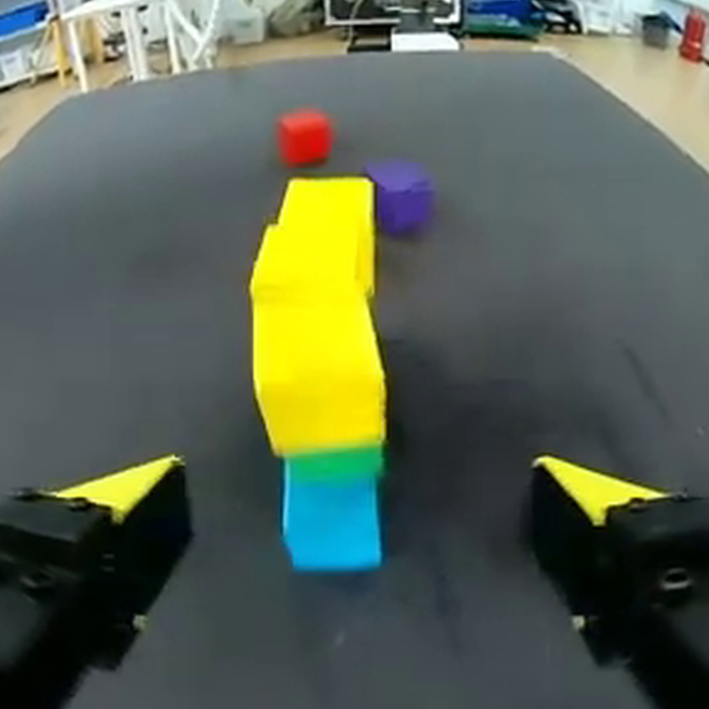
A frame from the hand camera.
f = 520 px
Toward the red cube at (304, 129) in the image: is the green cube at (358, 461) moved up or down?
up
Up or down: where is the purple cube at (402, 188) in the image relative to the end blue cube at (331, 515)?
up
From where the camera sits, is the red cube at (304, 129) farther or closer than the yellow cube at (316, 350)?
farther
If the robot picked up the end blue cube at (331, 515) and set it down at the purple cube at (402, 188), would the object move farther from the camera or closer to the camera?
farther
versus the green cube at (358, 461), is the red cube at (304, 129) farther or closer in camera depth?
farther
